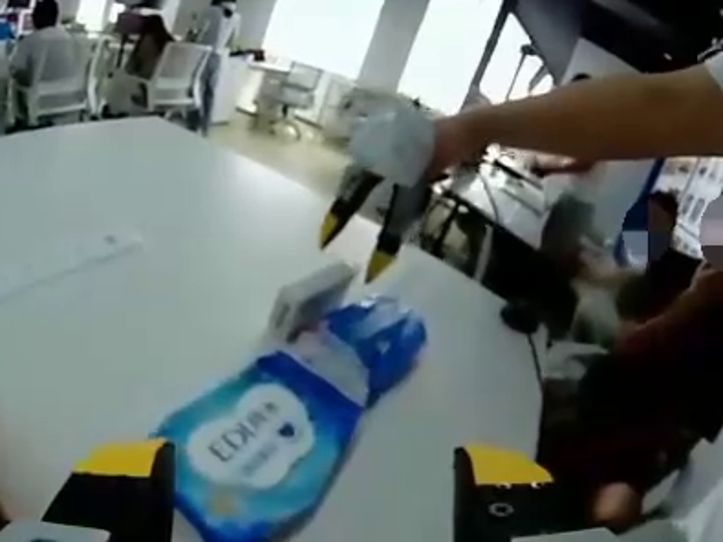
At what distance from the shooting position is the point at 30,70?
144.9 centimetres

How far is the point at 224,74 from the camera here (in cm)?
336.6

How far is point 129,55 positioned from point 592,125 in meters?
3.460

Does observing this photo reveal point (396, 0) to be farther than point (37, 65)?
Yes

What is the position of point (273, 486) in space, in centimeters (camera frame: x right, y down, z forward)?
(-5.9, 15.6, 24.2)

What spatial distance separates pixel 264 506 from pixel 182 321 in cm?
23.5

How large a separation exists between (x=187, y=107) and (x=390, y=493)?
123.00 inches

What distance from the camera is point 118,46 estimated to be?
2561 millimetres

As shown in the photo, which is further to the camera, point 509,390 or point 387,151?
point 509,390

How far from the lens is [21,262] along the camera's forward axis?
1.113 feet

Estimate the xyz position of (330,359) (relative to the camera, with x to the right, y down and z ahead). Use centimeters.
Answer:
(-2.9, 8.7, 37.0)

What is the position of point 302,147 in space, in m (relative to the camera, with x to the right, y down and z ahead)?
(-0.616, -1.340, 4.003)

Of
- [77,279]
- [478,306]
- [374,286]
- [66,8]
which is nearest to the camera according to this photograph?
[77,279]

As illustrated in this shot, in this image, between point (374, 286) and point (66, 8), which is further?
point (66, 8)

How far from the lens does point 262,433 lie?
10.78 inches

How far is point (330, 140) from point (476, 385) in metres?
4.451

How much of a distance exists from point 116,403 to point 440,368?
1.247ft

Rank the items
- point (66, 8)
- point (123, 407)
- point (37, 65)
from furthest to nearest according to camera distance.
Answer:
point (66, 8)
point (37, 65)
point (123, 407)

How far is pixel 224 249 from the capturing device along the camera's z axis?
1.755ft

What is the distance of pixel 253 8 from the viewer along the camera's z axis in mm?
4372

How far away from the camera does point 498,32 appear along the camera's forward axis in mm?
782

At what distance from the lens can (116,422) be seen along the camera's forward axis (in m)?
0.260

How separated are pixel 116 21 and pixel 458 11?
3713 millimetres
